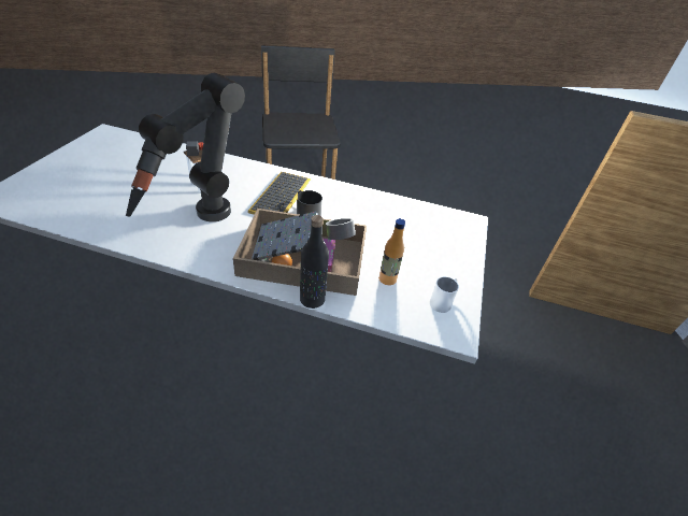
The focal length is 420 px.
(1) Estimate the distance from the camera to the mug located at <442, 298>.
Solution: 1.2 metres.
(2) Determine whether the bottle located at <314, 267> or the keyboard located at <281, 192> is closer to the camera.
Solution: The bottle.
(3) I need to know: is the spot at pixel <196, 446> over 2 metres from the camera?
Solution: No.
